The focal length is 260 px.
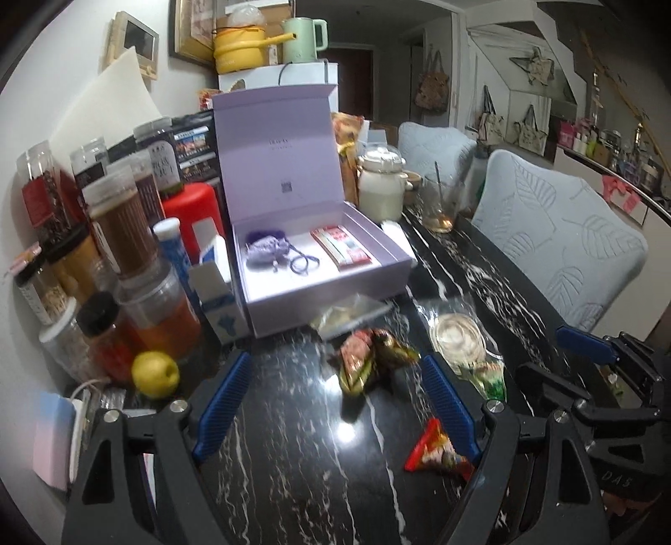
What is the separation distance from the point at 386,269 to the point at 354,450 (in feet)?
0.717

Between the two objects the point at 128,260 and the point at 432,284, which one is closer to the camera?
the point at 128,260

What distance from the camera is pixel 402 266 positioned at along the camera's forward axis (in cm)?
33.6

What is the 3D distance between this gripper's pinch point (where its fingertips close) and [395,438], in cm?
14.9

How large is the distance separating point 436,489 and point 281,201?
0.478m

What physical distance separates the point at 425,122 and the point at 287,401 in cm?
273.0

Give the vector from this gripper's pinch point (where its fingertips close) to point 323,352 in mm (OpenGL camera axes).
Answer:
(-13, -45, -160)

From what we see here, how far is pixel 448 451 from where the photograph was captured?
16.7 centimetres

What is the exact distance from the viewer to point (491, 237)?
1.753 ft

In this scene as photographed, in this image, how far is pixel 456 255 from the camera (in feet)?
1.453

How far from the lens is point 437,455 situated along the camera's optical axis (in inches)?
6.68

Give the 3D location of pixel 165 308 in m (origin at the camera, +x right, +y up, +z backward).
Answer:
(-0.177, -0.026, -0.228)

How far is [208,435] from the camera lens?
65 mm

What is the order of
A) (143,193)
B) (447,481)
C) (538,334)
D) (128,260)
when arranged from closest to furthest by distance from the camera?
(447,481) → (128,260) → (143,193) → (538,334)

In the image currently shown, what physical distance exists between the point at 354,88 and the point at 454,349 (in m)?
4.064

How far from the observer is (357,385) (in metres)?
0.211

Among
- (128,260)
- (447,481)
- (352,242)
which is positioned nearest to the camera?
(447,481)

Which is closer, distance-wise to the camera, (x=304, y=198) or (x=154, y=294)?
(x=154, y=294)

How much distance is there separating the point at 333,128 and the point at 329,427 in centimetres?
49.3

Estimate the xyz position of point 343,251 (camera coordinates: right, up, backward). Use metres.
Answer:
(0.015, 0.055, -0.430)

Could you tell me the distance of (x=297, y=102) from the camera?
398 millimetres

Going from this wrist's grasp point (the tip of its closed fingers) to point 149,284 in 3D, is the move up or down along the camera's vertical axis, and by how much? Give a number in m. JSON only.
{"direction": "up", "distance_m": 0.035}

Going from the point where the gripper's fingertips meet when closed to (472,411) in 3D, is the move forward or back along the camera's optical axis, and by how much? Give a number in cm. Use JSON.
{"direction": "back", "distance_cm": 6.4}

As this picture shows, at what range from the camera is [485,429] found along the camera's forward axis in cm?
6.0

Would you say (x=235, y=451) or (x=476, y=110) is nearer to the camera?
(x=235, y=451)

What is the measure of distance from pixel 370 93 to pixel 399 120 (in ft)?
2.680

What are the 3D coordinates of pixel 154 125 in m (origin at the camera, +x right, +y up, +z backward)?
(-0.230, 0.203, -0.223)
